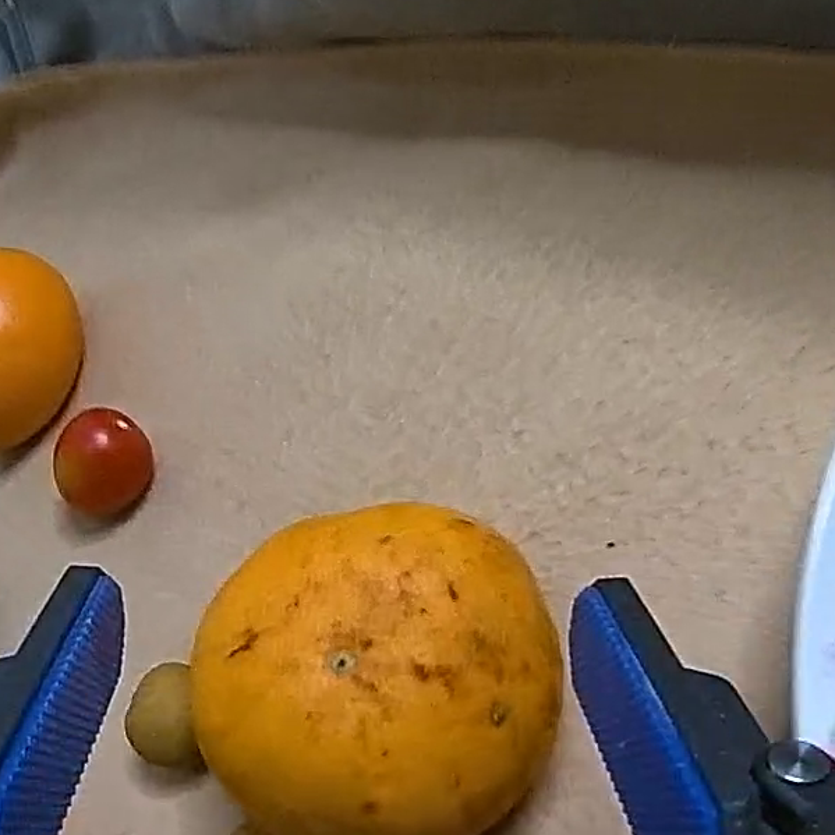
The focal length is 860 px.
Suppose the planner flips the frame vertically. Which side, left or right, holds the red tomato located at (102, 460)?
left
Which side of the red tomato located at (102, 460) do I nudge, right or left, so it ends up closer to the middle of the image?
left
